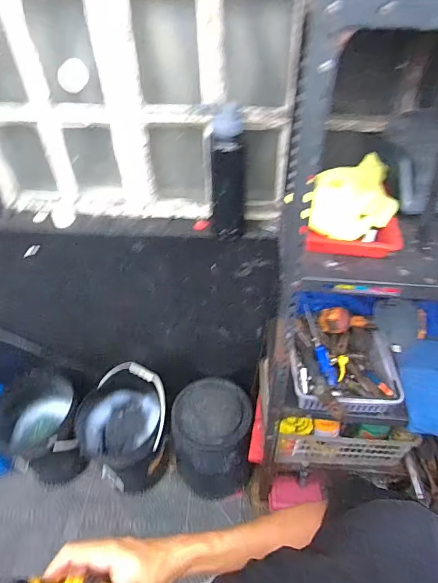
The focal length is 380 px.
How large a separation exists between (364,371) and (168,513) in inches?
38.25

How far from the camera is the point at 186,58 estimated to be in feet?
2.55

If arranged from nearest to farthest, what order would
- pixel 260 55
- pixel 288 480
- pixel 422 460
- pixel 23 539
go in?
pixel 260 55, pixel 422 460, pixel 288 480, pixel 23 539

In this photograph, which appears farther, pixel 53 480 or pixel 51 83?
pixel 53 480

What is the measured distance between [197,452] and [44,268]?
0.74m

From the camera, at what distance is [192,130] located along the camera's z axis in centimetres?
81.9

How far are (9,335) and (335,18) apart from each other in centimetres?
125.9

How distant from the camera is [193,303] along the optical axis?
1.10 metres

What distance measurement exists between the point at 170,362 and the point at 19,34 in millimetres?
946

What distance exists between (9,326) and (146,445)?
60.1 cm

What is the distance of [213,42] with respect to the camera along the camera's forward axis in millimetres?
701

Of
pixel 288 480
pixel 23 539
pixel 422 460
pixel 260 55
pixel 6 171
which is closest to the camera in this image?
pixel 260 55

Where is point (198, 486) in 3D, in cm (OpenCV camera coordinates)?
(-7.5, 72.0, 139.2)

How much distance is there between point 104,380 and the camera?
1378 millimetres

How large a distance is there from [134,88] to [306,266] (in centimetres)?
52.2

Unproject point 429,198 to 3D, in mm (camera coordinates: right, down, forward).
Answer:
(404, -180, 727)

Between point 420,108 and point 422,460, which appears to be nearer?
point 420,108

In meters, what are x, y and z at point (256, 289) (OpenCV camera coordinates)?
(0.104, -0.006, 1.044)

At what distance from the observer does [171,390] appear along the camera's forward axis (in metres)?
1.28

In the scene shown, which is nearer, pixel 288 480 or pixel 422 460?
pixel 422 460

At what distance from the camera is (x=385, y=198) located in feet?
2.15

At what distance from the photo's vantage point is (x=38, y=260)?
103.6 cm

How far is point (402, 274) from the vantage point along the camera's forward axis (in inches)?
23.62
